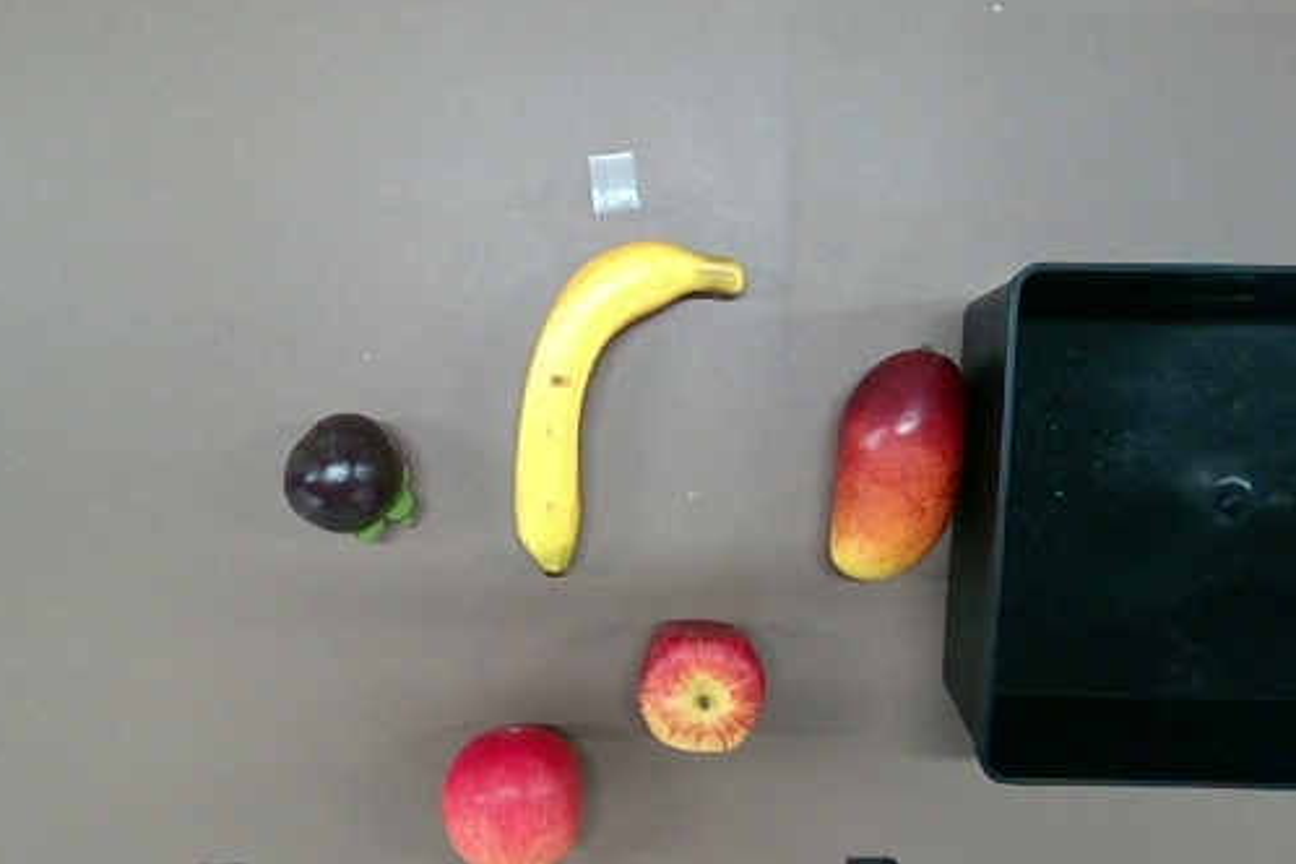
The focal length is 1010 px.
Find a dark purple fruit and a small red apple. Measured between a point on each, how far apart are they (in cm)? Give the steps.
Dark purple fruit: at (344, 472), depth ≈ 50.7 cm
Small red apple: at (703, 675), depth ≈ 51.3 cm
Offset in the image plane ≈ 20.8 cm
Depth offset = 51.3 - 50.7 = 0.6 cm
Total distance = √(offset in the image plane² + depth offset²) = √(20.8² + 0.6²) = 20.8 cm
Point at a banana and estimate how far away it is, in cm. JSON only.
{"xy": [641, 277], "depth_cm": 51.2}
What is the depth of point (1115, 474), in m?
0.548
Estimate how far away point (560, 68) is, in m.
0.526
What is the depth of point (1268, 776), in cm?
46.7
